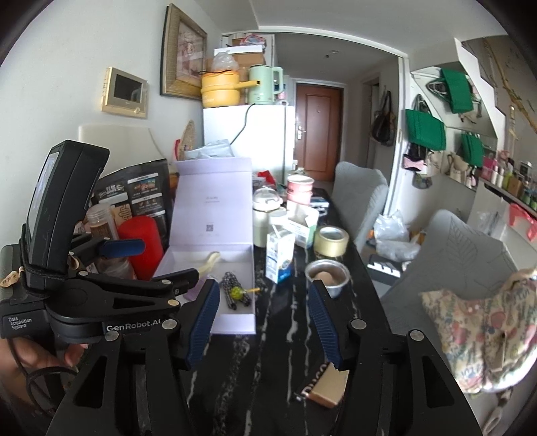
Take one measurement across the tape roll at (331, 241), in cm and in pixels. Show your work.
Real span ≈ 9.8 cm
Opposite edges: (314, 237), (347, 245)
Span in the image = √((347 − 314)² + (245 − 237)²) = 34 px
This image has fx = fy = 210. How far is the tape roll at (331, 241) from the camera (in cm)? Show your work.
Depth = focal length × real span ÷ span in the image = 210 × 9.8 ÷ 34 = 60.5 cm
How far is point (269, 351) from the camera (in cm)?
31.9
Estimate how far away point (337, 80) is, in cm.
281.0
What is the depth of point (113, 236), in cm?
33.2
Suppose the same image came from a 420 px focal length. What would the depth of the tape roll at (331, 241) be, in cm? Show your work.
Depth = focal length × real span ÷ span in the image = 420 × 9.8 ÷ 34 = 121.1 cm
